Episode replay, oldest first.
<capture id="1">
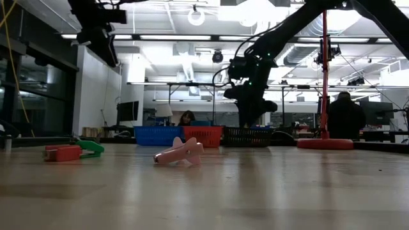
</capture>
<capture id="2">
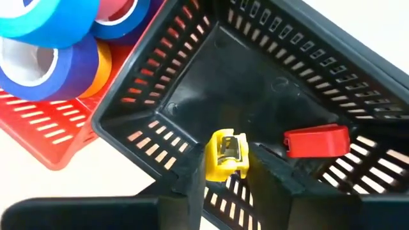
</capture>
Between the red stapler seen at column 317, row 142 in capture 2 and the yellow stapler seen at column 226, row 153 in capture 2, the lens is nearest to the yellow stapler.
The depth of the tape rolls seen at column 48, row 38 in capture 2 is 0.107 m.
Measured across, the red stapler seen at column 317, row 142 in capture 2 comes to 0.021 m.
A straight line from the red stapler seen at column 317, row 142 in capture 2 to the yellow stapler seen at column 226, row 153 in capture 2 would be 0.072 m long.
